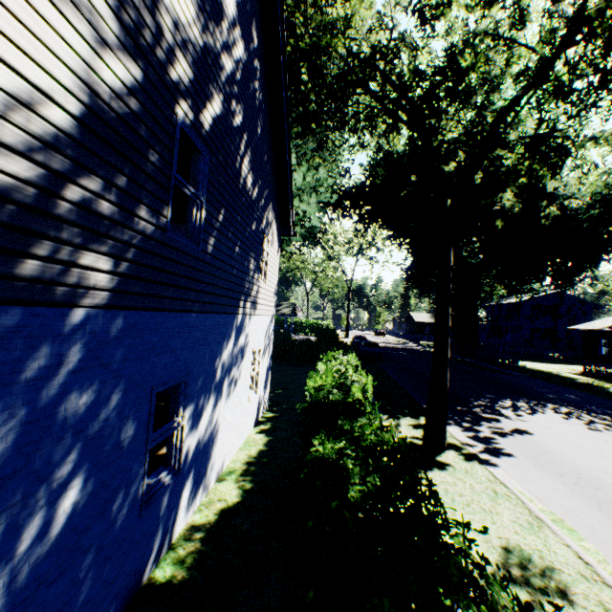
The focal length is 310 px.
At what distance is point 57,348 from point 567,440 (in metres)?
14.3

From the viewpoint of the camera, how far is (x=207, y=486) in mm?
5988

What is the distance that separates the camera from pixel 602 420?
527 inches

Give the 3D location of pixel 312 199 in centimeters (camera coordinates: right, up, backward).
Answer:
(29, 490, -1406)

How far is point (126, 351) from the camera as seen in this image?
3.28 m

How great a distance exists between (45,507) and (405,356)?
114ft

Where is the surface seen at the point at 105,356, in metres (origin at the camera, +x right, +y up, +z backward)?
(-1.95, -0.49, -2.98)

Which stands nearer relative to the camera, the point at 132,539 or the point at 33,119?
the point at 33,119

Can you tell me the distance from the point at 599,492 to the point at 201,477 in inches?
352

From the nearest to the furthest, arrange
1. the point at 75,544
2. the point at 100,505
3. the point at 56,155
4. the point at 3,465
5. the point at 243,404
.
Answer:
the point at 3,465 < the point at 56,155 < the point at 75,544 < the point at 100,505 < the point at 243,404

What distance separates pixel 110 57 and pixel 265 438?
28.1 feet

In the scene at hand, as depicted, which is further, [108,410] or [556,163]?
[556,163]

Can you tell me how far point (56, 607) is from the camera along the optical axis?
2613 mm

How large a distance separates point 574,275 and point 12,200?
45.3 m

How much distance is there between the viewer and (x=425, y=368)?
83.5 feet

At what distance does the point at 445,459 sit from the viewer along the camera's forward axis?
805 cm

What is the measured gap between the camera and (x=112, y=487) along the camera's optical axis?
10.5ft

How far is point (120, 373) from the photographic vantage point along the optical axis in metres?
3.22

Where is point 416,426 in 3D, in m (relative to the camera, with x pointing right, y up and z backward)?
(3.77, -4.13, -10.45)

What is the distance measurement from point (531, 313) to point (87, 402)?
56337 millimetres

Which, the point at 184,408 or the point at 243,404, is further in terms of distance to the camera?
the point at 243,404

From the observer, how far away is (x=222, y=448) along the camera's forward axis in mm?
6695

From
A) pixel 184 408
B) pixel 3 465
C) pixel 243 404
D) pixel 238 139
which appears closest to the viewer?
pixel 3 465
